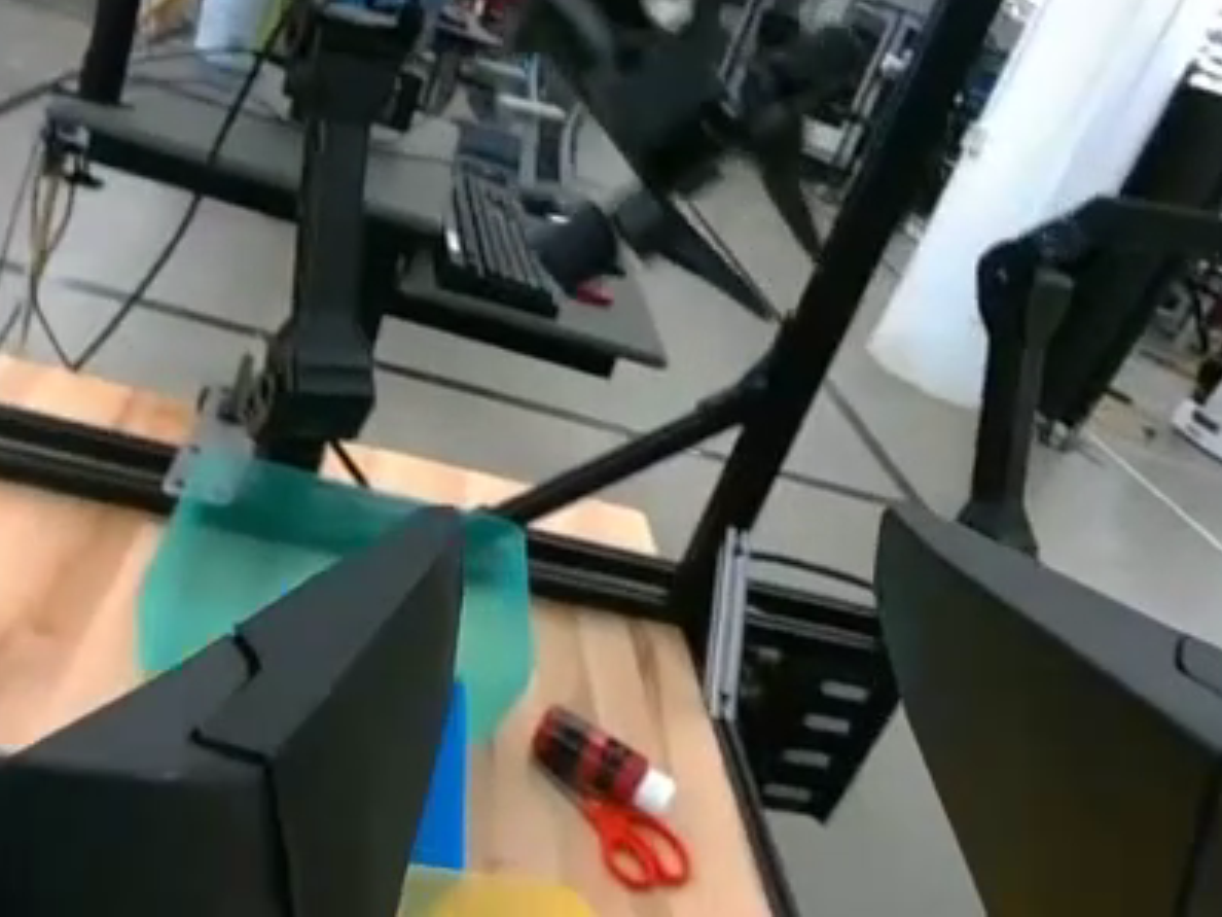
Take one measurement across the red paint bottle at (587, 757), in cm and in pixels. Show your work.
Actual span ≈ 9.7 cm
Edge pixels: (539, 729), (666, 805)
Span in the image = √((666 − 539)² + (805 − 729)²) = 148 px
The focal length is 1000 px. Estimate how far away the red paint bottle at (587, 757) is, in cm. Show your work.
Depth = focal length × actual span ÷ span in the image = 1000 × 9.7 ÷ 148 = 65.5 cm
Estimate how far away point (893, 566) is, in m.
0.103
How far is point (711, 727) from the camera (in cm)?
76.9
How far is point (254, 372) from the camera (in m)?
0.776
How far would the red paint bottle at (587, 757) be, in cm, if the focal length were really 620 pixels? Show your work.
Depth = focal length × actual span ÷ span in the image = 620 × 9.7 ÷ 148 = 40.6 cm
